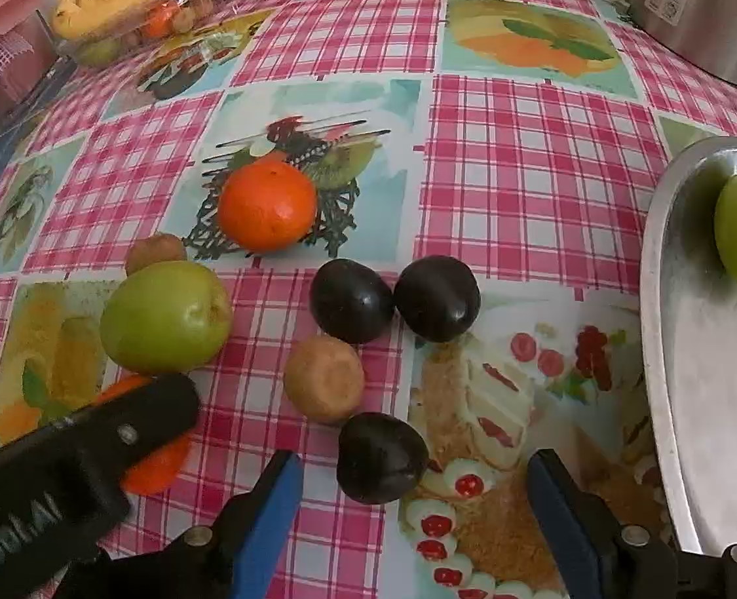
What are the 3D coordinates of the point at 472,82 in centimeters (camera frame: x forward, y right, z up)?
(18.4, 5.1, 11.6)

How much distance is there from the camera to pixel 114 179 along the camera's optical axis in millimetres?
201

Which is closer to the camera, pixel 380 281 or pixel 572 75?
pixel 380 281

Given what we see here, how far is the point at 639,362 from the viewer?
118mm

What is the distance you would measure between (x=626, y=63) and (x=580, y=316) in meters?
0.191

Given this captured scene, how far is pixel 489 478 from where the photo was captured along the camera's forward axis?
111 mm

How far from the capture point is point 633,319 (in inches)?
4.88

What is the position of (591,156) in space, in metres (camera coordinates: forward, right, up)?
(0.156, 0.099, 0.069)

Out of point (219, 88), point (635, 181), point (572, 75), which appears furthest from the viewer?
point (219, 88)

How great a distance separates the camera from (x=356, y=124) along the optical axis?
0.593ft

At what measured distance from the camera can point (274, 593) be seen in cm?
10.4

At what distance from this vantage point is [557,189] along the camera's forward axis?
0.493 ft

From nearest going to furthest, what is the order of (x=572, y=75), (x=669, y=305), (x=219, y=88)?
1. (x=669, y=305)
2. (x=572, y=75)
3. (x=219, y=88)

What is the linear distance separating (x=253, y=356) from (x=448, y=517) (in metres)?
0.086

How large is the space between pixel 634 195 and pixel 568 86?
7.8 cm

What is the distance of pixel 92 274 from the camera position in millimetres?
173

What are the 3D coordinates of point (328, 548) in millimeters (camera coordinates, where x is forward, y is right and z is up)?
(109, -14, -77)

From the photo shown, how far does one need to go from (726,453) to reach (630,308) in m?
0.070

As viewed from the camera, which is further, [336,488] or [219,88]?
[219,88]

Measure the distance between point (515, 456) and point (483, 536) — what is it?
0.090ft

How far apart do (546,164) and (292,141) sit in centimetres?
11.7

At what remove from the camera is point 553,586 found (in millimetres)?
92

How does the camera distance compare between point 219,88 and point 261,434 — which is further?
point 219,88
